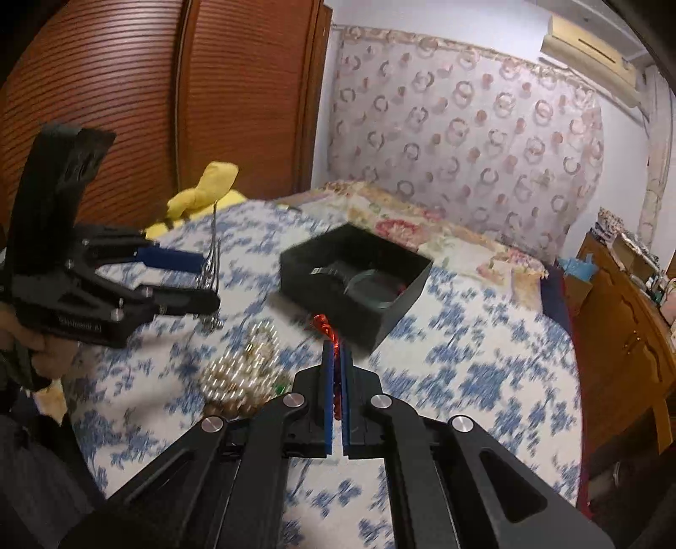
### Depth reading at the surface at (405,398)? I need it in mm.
210

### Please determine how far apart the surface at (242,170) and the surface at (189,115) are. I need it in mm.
384

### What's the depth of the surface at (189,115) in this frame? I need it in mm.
658

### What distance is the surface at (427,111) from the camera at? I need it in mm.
1593

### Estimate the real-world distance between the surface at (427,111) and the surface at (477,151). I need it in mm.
493

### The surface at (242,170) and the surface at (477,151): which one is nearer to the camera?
surface at (242,170)

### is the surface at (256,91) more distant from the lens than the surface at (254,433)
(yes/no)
Yes

